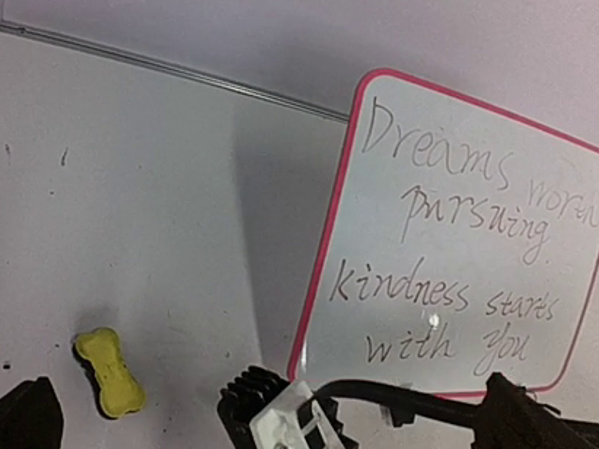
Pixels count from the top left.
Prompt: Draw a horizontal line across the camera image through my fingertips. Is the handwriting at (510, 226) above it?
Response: Yes.

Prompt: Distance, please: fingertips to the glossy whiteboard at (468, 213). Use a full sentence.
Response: The distance from the fingertips to the glossy whiteboard at (468, 213) is 367 mm.

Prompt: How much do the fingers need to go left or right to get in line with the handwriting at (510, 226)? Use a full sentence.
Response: Centering the tool tip on the handwriting at (510, 226) calls for a sideways translation of 225 mm to the right.

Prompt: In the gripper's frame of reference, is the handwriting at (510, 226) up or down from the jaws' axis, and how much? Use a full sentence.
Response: For the arm to point straight at the handwriting at (510, 226), its up/down shift in the gripper's own frame is 153 mm down.

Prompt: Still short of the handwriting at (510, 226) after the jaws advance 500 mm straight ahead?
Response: no

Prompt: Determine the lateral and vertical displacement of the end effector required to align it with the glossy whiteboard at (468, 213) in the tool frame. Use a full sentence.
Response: To line the gripper up with the glossy whiteboard at (468, 213) in its own frame, it should move 174 mm to the right and 134 mm down.

